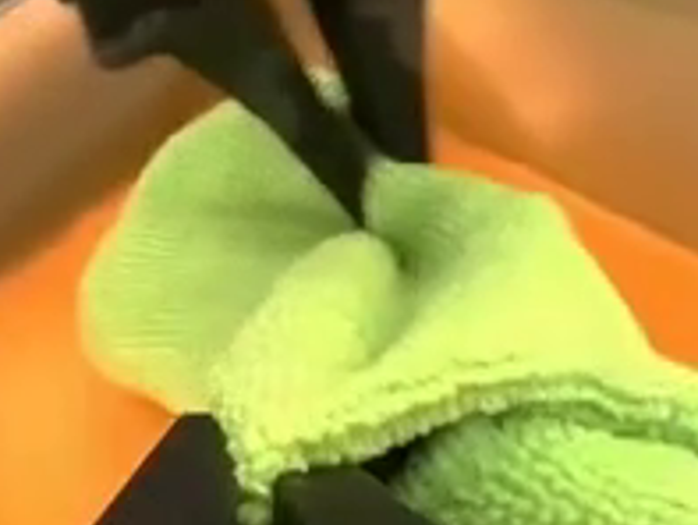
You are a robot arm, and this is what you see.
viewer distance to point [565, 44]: 0.259 m
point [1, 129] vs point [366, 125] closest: point [366, 125]
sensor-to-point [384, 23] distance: 0.217 m
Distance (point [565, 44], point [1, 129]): 0.152 m
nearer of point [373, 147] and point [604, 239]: point [373, 147]
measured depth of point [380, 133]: 0.228 m
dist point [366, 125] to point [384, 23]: 0.022 m
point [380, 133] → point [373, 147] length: 0.004 m
